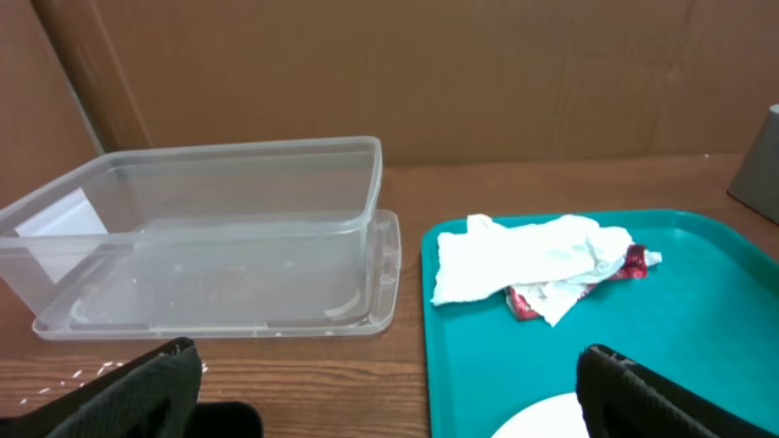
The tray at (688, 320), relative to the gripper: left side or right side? Should be right.
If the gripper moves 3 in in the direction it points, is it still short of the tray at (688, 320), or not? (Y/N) Y
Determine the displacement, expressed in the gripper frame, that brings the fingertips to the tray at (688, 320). Go 9.1 in right, 5.2 in down and 6.6 in forward.
